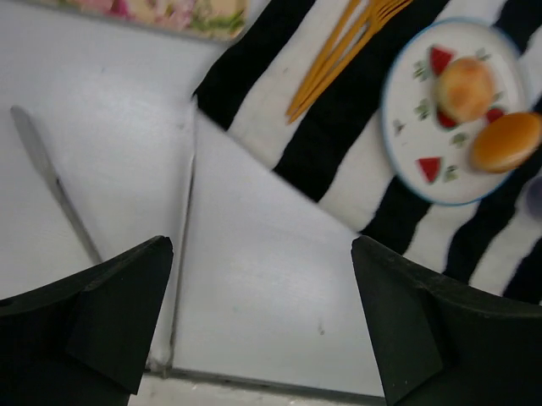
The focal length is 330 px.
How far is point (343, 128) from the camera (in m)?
0.352
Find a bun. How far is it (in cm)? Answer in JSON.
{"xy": [465, 89], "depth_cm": 34.1}
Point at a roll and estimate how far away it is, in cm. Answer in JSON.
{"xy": [507, 140], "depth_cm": 35.5}
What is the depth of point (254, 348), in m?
0.365
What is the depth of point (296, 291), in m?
0.369
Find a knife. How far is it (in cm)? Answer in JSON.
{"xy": [55, 181], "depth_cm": 29.3}
